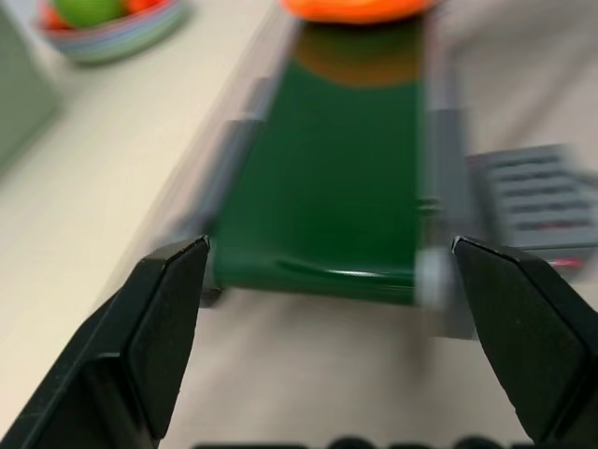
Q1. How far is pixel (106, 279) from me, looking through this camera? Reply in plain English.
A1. Pixel (106, 279) sits about 21.1 centimeters away.

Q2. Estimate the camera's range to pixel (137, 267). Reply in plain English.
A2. Its depth is about 7.4 centimeters.

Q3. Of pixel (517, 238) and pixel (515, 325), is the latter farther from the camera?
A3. No

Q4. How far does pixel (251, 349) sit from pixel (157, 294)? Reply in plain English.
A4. My estimate is 9.9 centimeters.

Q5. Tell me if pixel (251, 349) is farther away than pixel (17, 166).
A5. No

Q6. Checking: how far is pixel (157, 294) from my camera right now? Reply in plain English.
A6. I'd estimate 6.8 centimeters.

